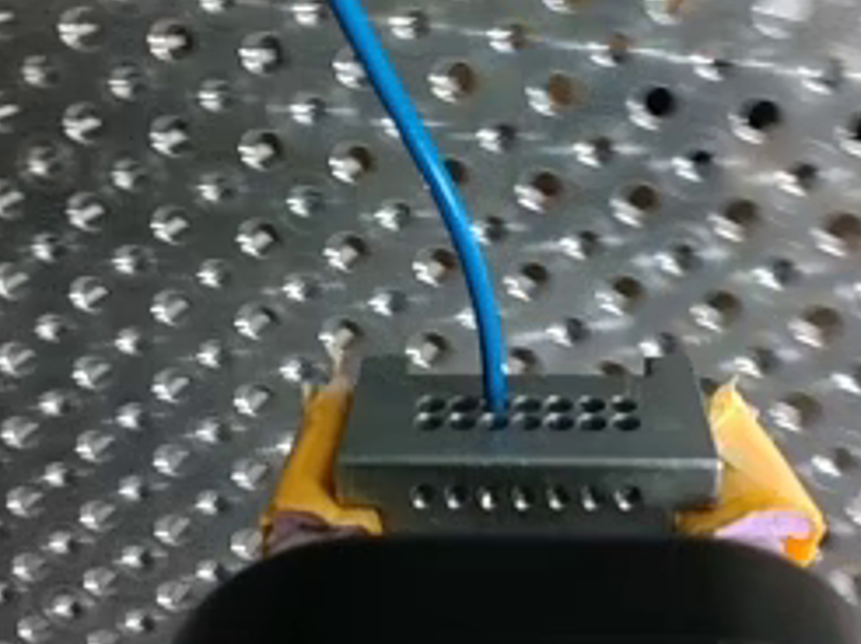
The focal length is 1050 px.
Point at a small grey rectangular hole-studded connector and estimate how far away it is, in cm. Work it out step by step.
Position in the image: (593, 460)
Edge pixels: (344, 444), (712, 444)
Size in pixels = 712 - 344 = 368 px
Physical size ≈ 4.0 cm
Depth = focal length × physical size / size in pixels = 1050 × 4.0 / 368 = 11.4 cm
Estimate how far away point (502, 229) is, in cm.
22.1
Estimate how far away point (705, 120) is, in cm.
20.4
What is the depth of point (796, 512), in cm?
11.4
